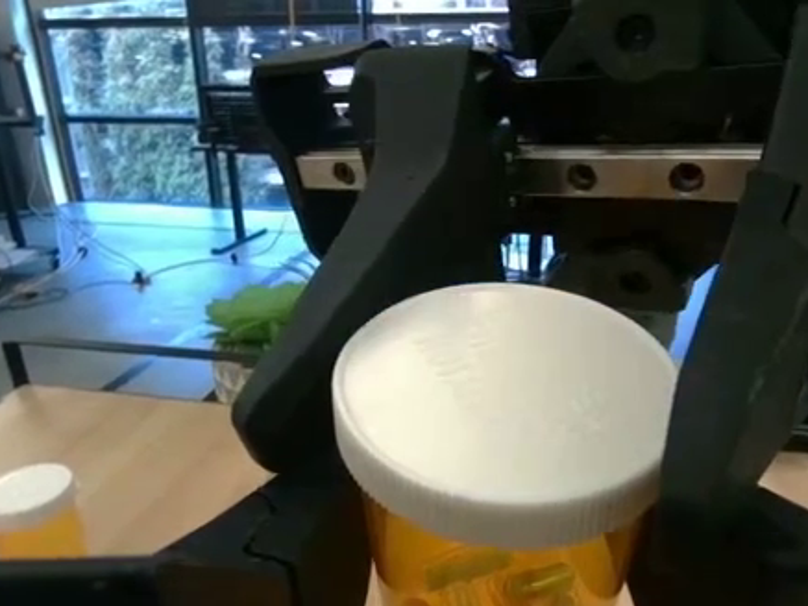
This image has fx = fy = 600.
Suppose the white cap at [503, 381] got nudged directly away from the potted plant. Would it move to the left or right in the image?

right

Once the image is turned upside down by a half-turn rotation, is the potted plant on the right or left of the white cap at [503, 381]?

right

